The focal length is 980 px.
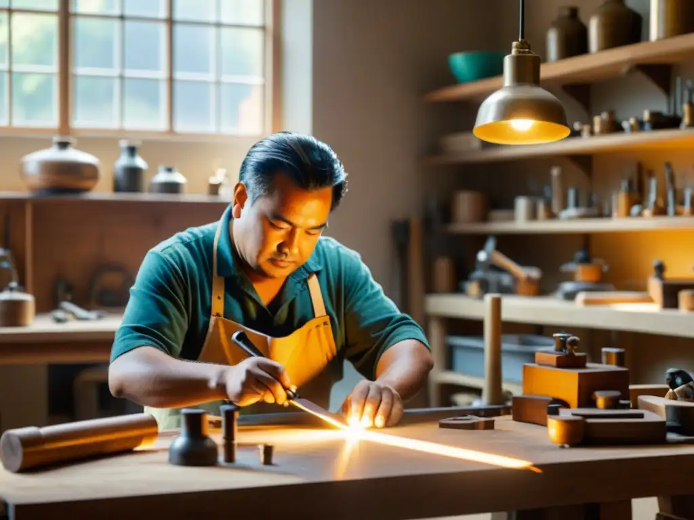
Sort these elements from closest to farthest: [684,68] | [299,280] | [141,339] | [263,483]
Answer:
[263,483] < [141,339] < [299,280] < [684,68]

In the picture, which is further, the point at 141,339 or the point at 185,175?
the point at 185,175

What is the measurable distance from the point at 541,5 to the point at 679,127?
1.54m

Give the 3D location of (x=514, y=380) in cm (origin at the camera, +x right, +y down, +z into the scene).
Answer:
(84, 61, 492)

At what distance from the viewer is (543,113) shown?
2.59 meters

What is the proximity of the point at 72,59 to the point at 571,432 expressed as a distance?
4.19 m

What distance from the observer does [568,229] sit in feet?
16.3

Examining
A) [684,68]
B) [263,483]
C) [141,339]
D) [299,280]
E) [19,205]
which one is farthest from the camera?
[19,205]

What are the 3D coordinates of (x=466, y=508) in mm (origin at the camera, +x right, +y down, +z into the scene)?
(242, 504, 1987)

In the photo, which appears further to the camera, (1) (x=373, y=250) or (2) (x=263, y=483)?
(1) (x=373, y=250)

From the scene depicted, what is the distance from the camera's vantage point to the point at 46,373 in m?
5.22

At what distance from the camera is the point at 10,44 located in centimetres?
547

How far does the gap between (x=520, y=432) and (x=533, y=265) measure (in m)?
3.48

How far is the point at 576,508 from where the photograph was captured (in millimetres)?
2186

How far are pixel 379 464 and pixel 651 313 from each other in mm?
2460

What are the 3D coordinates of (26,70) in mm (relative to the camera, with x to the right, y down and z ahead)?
(-1797, -1061, 5500)

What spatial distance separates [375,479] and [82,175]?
3713mm

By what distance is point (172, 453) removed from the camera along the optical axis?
2061 millimetres

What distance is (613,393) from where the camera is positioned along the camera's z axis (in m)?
2.43

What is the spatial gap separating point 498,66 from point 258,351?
126 inches

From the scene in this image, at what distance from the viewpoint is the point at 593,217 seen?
4.88 metres

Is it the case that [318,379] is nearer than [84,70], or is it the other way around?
[318,379]

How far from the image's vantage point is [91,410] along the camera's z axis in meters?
5.35
